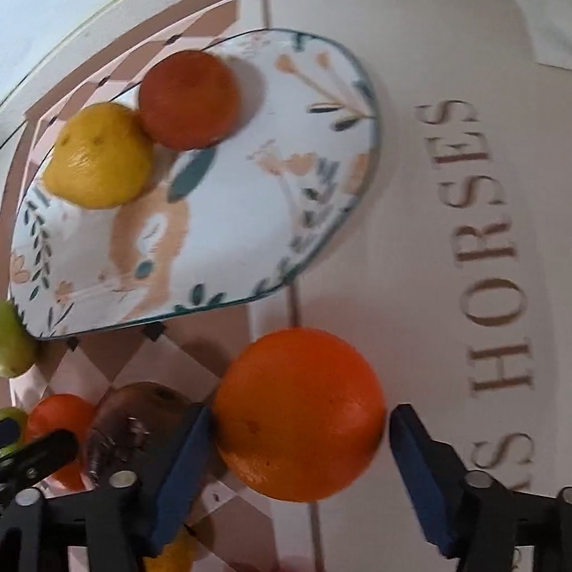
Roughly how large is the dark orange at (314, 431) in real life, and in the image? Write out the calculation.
Actual size: about 5.9 cm
Edge pixels: (239, 356), (359, 475)
Apparent size = sqrt((359 - 239)^2 + (475 - 356)^2) = 169 px
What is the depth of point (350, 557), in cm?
14.4
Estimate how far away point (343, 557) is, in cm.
14.5
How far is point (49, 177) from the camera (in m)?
0.145
